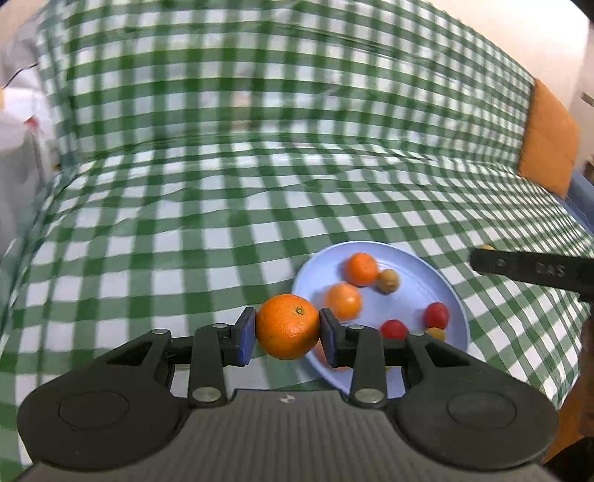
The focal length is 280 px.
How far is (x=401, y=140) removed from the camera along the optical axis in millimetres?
599

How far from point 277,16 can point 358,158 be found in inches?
12.61

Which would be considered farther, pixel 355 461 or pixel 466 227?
pixel 466 227

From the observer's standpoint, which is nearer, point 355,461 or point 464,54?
point 355,461

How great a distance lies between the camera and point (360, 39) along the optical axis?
0.440 m

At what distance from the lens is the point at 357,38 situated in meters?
0.437

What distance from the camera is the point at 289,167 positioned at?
455 mm

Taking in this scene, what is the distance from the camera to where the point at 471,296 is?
0.314 m

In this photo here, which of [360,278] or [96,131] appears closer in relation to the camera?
[360,278]

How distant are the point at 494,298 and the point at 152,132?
0.628 metres

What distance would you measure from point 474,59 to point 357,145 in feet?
1.633

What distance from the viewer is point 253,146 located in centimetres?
48.5

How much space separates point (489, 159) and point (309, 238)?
2.611 feet

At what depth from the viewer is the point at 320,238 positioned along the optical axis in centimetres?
34.6

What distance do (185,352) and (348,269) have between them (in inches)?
9.05

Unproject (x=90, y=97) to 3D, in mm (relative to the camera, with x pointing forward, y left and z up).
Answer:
(335, 350, 263)

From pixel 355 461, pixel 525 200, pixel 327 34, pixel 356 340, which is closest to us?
pixel 355 461

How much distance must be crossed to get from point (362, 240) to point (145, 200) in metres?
0.301

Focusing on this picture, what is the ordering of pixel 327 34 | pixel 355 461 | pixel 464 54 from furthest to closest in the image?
pixel 464 54 → pixel 327 34 → pixel 355 461

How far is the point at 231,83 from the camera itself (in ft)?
1.409

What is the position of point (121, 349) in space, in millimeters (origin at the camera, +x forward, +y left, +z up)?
(74, 55, -34)

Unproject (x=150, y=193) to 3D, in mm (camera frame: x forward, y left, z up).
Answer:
(357, 201, 78)

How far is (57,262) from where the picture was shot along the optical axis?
0.238m
